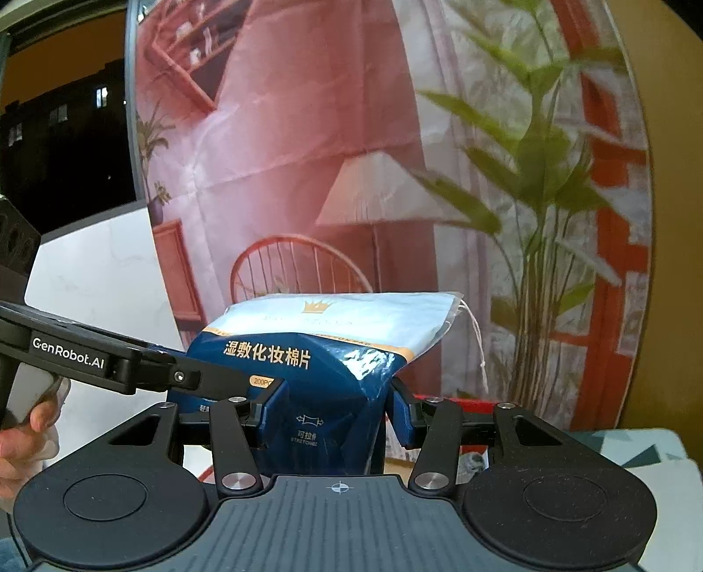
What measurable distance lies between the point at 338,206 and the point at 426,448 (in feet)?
1.89

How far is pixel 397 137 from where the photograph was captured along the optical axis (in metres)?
0.50

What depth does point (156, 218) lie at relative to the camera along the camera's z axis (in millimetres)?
896

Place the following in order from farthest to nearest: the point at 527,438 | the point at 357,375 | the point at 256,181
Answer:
the point at 256,181, the point at 357,375, the point at 527,438

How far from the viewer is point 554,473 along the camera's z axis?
1.99 inches

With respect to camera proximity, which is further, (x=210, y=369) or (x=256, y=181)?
(x=256, y=181)

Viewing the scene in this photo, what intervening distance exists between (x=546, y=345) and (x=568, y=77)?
46.0cm

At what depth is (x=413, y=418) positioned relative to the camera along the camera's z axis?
0.305 feet

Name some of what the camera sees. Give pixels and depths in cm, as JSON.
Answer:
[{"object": "backdrop plant", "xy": [535, 175], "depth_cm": 41.1}]

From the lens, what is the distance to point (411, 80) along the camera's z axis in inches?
17.47

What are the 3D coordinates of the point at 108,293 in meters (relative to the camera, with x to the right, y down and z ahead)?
(-0.873, -0.055, 1.036)

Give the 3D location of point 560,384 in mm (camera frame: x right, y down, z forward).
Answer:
(418, 143, 493)

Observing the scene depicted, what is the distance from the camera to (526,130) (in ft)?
1.28

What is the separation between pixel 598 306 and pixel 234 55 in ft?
2.97

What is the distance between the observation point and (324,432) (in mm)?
127

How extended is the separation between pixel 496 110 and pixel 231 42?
61.3cm

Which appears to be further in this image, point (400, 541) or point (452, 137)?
point (452, 137)

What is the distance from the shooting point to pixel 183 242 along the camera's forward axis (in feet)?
2.82
